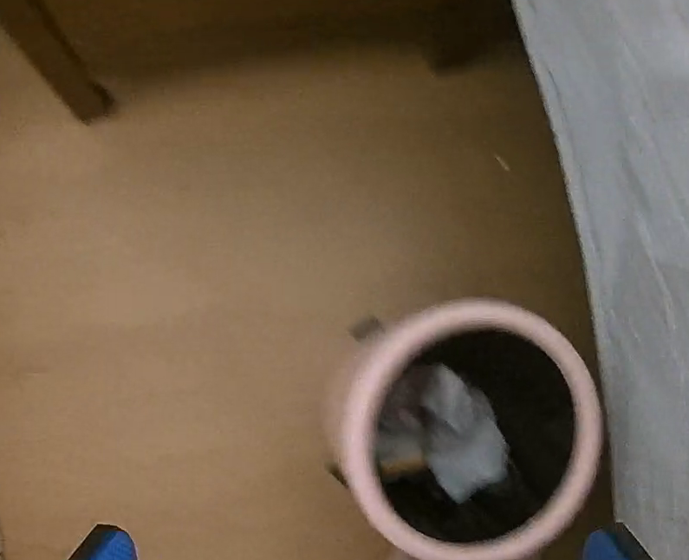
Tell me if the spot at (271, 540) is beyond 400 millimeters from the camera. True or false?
true
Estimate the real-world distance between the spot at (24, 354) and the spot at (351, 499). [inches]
Around 16.2 inches, point to point.
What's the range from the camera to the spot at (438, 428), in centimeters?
Close to 44.6 centimeters.
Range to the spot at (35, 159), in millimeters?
Looks like 580 millimeters.
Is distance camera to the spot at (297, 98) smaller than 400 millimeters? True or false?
false
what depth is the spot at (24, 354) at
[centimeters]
The spot at (24, 354) sits about 53.6 centimeters away.
